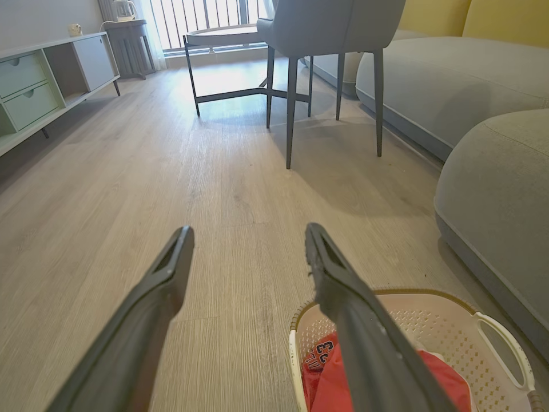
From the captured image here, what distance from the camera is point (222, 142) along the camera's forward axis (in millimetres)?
1396

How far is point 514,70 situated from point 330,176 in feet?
2.108

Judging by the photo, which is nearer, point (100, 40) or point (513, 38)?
point (513, 38)

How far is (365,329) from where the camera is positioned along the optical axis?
0.068 metres

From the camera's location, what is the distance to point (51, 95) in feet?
4.756

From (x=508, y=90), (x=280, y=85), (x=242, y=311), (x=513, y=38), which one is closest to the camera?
(x=242, y=311)

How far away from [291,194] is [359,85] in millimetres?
1046

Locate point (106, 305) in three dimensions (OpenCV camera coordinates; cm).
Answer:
(-41.4, 24.6, 66.1)

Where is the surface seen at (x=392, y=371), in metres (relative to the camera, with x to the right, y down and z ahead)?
(0.024, 0.033, 0.057)

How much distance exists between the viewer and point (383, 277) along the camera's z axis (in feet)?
2.261

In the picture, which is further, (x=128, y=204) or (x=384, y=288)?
(x=128, y=204)

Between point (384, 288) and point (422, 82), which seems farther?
point (422, 82)

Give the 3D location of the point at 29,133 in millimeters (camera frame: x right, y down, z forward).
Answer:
(-1212, -357, 1255)

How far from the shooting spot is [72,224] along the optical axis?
931mm

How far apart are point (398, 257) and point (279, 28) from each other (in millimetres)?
800

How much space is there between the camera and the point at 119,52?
9.019ft

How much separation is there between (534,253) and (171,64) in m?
3.675

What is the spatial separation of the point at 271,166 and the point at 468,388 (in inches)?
35.78

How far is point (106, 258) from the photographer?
79.1cm

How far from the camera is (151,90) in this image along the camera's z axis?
241.6cm

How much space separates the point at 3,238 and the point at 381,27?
1.480m

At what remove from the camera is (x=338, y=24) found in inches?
33.91

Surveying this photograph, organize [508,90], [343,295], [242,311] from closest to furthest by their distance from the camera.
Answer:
[343,295] → [242,311] → [508,90]
